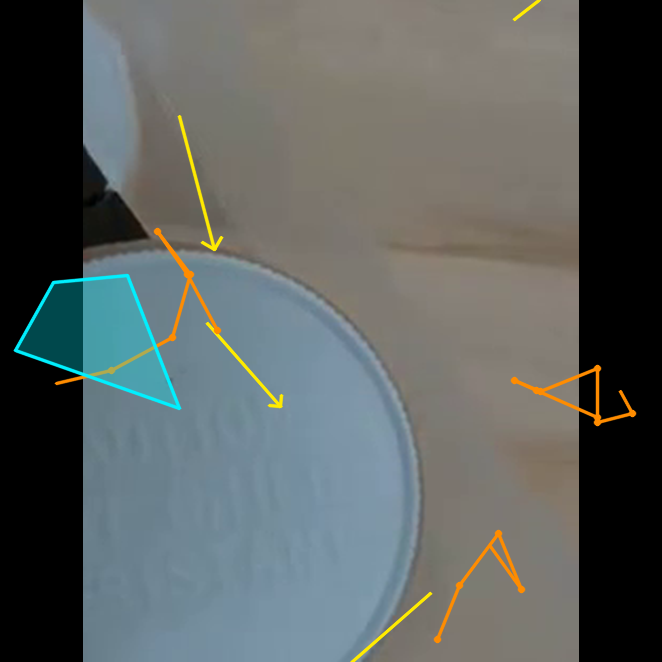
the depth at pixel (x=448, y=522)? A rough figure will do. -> 8 inches
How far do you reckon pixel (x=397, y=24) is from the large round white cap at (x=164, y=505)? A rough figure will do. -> 7 inches
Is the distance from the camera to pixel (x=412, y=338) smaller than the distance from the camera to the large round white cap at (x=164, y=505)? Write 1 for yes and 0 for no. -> 0
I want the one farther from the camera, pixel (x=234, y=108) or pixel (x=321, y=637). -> pixel (x=234, y=108)
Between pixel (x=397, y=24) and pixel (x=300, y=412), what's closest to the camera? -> pixel (x=300, y=412)
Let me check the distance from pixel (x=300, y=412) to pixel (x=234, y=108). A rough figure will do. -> 6 inches
